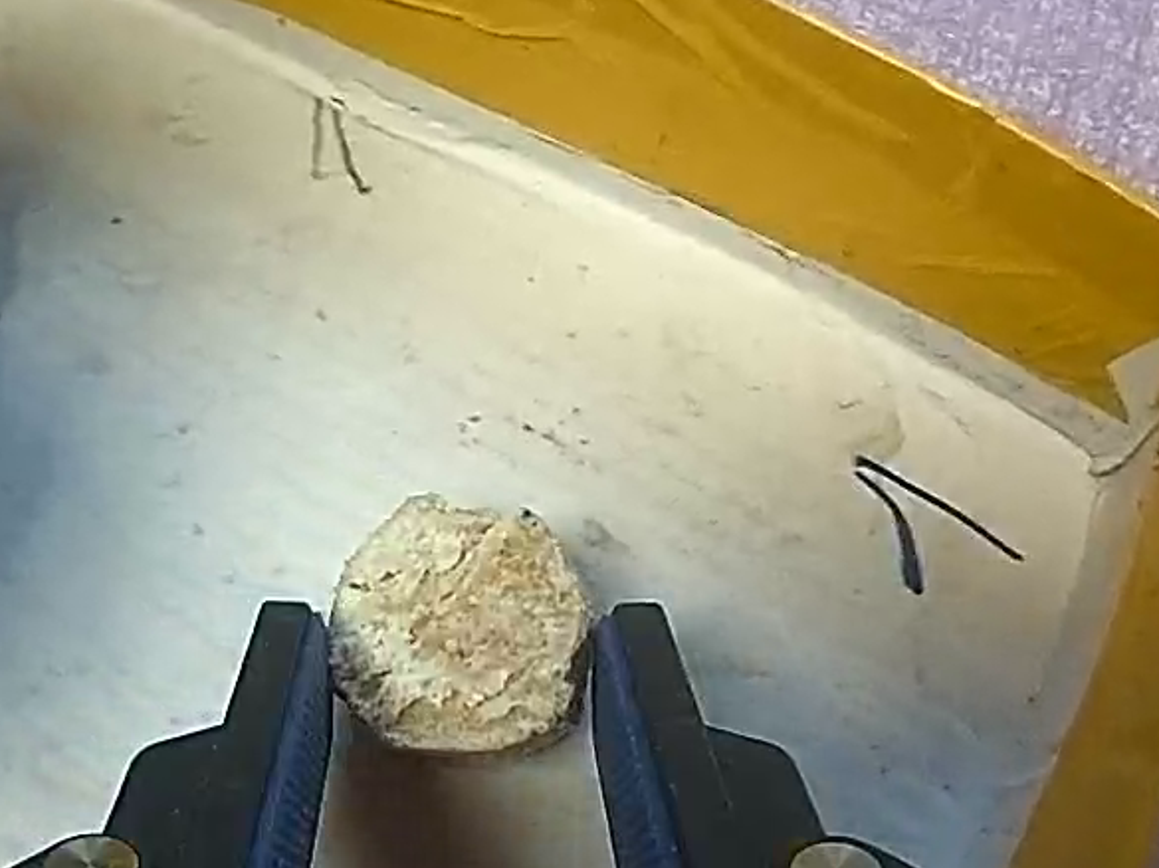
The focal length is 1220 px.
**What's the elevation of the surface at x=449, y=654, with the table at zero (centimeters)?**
1.9 cm.

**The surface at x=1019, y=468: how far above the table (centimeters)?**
0.0 cm.

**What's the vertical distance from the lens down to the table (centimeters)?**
13.7 cm.

